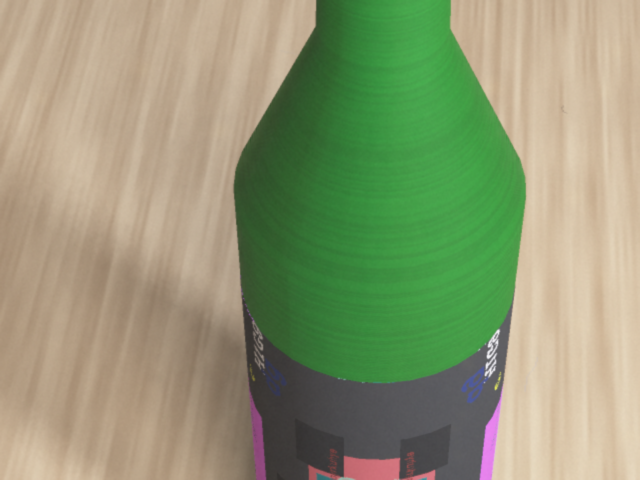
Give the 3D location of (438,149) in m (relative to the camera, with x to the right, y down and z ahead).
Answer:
(0.028, -0.021, 0.379)

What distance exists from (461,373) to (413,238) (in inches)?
2.24

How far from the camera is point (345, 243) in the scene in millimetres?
387

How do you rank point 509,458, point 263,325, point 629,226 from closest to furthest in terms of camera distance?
point 263,325, point 509,458, point 629,226

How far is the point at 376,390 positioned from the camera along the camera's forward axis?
42.2 centimetres

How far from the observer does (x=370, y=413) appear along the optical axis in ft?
1.41

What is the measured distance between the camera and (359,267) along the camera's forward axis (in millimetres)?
389

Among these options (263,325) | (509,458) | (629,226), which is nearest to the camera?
(263,325)

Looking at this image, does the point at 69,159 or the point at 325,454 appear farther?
the point at 69,159

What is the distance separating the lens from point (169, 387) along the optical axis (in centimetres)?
60.3

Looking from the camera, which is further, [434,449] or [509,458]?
[509,458]

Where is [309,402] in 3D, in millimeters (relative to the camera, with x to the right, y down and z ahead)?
(-3, 44, 435)

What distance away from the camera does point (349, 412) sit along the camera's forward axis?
0.43 meters

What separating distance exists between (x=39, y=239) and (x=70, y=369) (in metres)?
0.07

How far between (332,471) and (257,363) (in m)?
0.04

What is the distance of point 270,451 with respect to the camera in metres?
0.47

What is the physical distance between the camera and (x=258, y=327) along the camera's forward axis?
431 mm

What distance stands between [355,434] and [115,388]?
18.7 cm

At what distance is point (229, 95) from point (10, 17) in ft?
0.38

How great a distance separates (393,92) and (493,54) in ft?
1.19

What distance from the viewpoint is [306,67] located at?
0.38 meters

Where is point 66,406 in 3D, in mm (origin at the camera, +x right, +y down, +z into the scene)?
(-95, 62, 598)

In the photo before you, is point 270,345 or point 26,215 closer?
point 270,345
